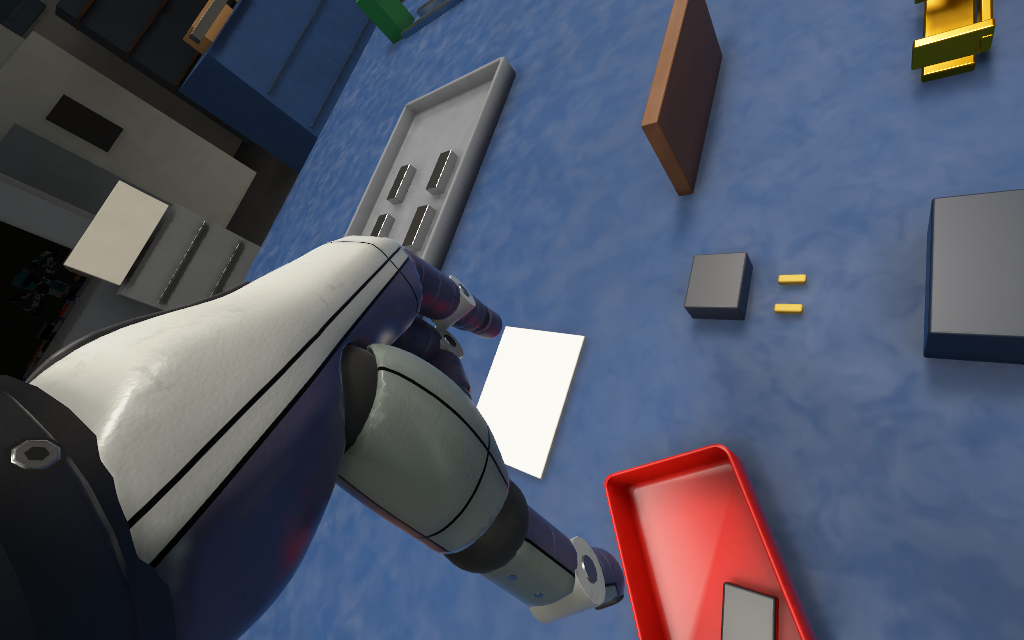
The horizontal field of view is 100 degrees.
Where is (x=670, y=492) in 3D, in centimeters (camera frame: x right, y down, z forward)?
(14.4, 15.6, 39.2)

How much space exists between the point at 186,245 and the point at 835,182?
369.0cm

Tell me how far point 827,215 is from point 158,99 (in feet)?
32.877

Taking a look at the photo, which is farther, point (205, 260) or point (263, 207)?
point (263, 207)

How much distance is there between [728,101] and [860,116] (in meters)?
0.149

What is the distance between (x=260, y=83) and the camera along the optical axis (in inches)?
106.33

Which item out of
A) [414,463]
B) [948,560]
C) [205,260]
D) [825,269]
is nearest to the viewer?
[414,463]

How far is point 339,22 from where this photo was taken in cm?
306.0

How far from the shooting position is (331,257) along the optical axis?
101mm

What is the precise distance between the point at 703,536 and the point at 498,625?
23.1cm

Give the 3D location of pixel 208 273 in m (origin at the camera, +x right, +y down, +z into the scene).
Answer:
(-2.193, -0.336, 3.124)

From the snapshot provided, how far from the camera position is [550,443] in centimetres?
48.2

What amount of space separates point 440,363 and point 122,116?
732.0 centimetres

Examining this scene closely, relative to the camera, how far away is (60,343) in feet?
8.996

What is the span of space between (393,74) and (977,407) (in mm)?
1550

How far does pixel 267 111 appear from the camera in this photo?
2.862 meters

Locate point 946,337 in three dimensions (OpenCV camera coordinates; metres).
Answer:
(0.292, 0.012, 0.290)

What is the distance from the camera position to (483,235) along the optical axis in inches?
28.87

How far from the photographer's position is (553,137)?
2.384 feet

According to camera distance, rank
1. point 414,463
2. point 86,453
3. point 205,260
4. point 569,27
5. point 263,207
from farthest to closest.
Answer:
point 263,207, point 205,260, point 569,27, point 414,463, point 86,453

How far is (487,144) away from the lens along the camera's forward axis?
2.744 feet

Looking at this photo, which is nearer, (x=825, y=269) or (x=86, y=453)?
(x=86, y=453)

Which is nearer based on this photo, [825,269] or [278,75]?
[825,269]
